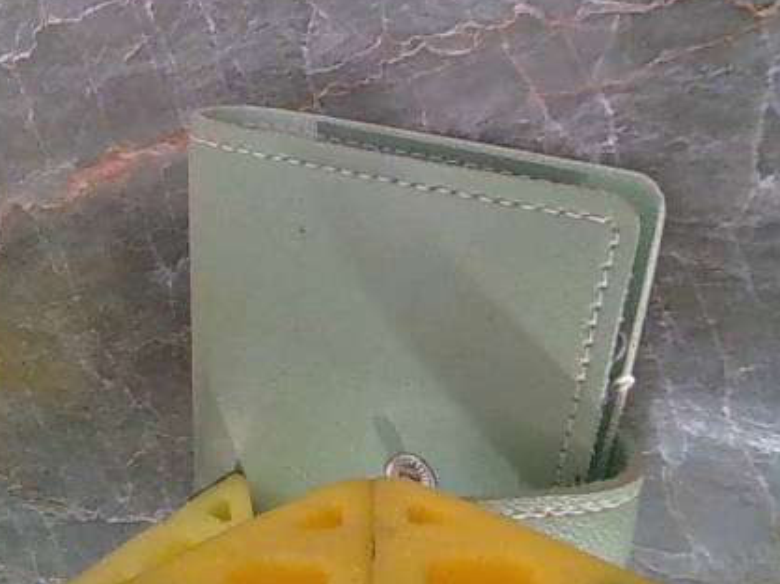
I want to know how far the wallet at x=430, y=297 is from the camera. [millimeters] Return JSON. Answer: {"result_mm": 112}
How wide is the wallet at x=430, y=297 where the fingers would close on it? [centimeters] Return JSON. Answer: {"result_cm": 7.2}
